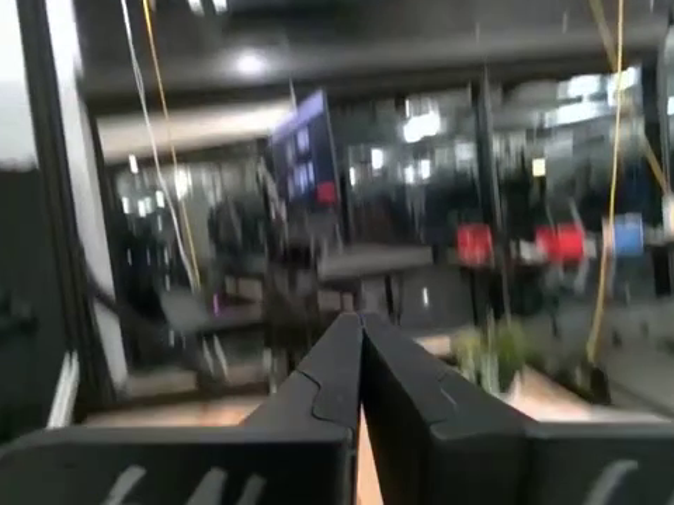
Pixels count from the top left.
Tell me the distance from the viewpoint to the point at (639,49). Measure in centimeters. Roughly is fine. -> about 385 centimeters
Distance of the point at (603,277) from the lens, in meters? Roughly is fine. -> about 3.85 meters
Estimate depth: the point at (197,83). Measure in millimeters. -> about 3553 millimeters
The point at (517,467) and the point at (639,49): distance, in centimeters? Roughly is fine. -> about 485 centimeters
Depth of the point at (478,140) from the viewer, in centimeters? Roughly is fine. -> about 393 centimeters
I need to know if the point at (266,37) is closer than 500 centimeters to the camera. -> yes
